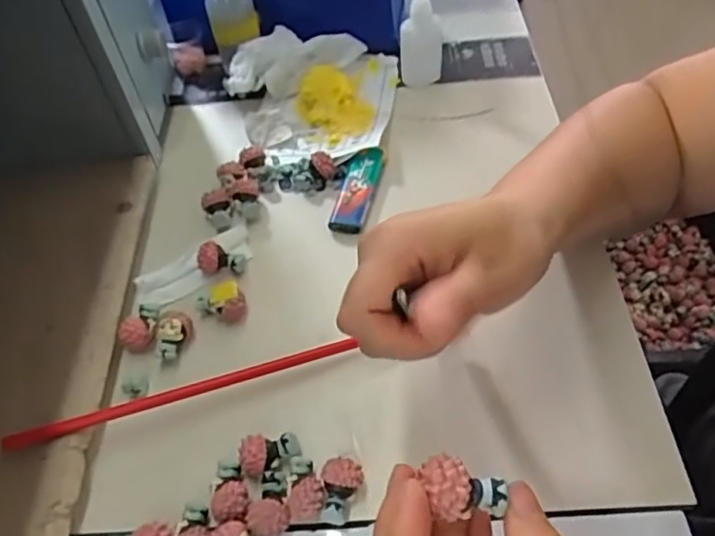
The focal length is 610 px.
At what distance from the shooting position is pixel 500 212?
0.798 feet

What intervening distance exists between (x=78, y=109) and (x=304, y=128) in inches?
6.75

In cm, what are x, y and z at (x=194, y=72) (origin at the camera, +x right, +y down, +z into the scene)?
(-14.4, -17.3, 53.7)

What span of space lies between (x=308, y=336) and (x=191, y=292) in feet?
0.262

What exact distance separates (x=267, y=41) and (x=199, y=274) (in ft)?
0.713

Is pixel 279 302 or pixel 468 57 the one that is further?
pixel 468 57

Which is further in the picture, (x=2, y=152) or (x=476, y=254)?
(x=2, y=152)

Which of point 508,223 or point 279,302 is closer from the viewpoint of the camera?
point 508,223

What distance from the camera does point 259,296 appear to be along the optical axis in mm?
387

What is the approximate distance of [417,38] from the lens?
47.5 centimetres

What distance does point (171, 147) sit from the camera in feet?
1.535

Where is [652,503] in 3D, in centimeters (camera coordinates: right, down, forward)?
(13.9, 11.1, 28.7)

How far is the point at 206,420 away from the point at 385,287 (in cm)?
16.5

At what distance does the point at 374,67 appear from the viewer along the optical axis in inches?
20.60

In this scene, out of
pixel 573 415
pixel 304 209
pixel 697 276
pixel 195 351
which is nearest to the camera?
pixel 573 415

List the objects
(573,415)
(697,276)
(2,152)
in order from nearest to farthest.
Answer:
(573,415) → (2,152) → (697,276)

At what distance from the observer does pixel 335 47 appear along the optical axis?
0.509m

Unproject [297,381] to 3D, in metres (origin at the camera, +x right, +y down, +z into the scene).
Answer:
(-0.034, 0.064, 0.345)

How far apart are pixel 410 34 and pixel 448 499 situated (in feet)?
1.243

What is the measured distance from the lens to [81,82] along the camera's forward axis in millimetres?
439

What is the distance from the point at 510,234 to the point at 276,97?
0.327 meters

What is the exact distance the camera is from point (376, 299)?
22.0cm

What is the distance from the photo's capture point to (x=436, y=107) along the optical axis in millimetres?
492
